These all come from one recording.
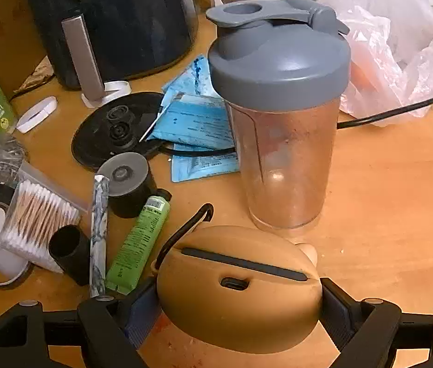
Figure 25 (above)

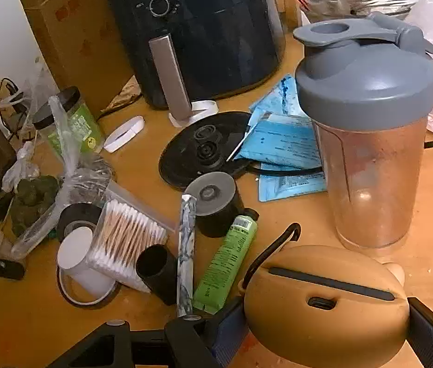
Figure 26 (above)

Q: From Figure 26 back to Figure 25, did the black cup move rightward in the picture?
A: no
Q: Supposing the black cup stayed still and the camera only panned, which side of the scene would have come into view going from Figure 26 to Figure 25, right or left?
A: right
